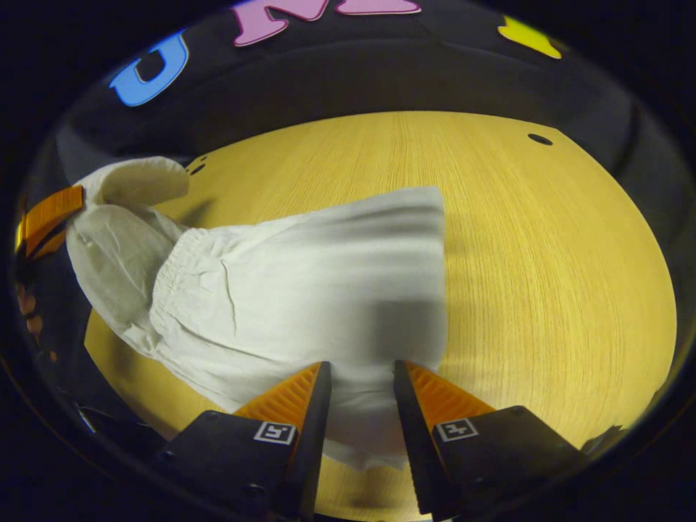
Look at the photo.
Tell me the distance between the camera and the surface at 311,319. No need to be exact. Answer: 7 in
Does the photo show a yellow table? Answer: yes
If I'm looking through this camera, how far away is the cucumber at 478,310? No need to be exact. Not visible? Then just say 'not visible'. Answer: not visible
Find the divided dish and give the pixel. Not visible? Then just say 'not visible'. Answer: not visible
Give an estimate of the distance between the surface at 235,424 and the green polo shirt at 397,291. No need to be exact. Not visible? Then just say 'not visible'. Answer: not visible
